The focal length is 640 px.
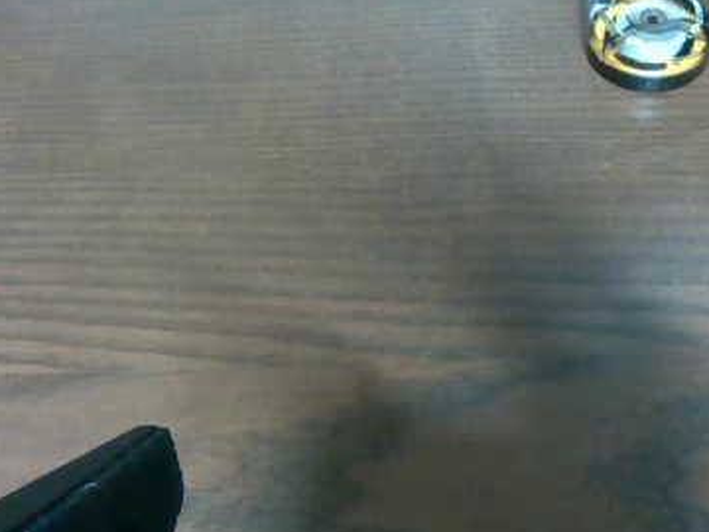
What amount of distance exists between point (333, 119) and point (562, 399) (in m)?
0.127

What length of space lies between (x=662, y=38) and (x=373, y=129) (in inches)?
4.16

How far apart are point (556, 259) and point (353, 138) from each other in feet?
0.278

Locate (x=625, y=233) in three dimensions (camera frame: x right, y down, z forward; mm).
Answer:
(84, -10, 188)

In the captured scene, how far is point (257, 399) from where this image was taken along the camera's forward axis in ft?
0.640

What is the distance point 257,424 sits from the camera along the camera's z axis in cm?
19.1

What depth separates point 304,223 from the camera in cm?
21.8

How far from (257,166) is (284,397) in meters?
0.084

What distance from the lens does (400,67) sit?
23.9 centimetres

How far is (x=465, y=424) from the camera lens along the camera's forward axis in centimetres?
17.6

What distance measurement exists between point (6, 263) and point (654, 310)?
8.38 inches

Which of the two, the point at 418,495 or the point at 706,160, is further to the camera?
the point at 706,160

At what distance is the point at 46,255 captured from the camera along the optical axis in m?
0.237

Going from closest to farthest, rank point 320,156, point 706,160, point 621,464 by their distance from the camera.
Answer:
point 621,464
point 706,160
point 320,156

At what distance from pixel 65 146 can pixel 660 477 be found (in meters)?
0.234

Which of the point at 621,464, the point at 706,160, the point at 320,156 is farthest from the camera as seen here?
the point at 320,156

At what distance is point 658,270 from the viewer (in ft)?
0.592

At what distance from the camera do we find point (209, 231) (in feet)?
0.739

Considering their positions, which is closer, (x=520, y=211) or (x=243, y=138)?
(x=520, y=211)

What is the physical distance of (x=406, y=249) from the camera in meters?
0.204

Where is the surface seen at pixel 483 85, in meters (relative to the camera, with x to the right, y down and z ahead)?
(0.047, -0.066, 0.226)

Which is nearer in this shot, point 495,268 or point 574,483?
point 574,483

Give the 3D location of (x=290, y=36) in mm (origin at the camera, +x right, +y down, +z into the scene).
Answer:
(-25, -92, 259)
